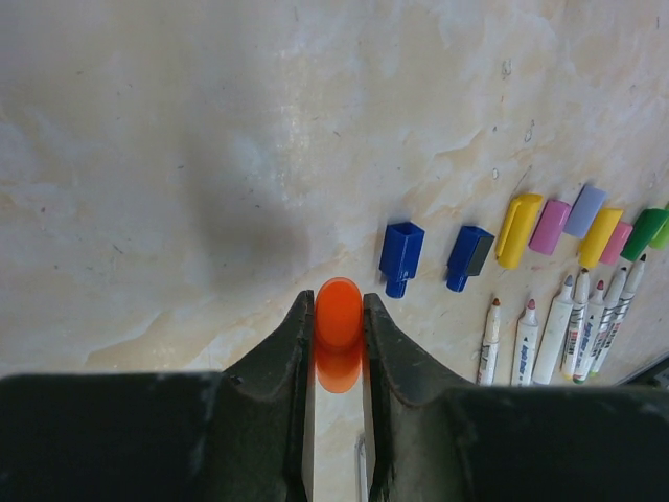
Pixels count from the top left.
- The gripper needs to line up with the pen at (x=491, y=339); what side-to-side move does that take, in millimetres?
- right 94 millimeters
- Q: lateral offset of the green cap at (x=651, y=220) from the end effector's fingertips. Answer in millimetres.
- right 220 millimeters
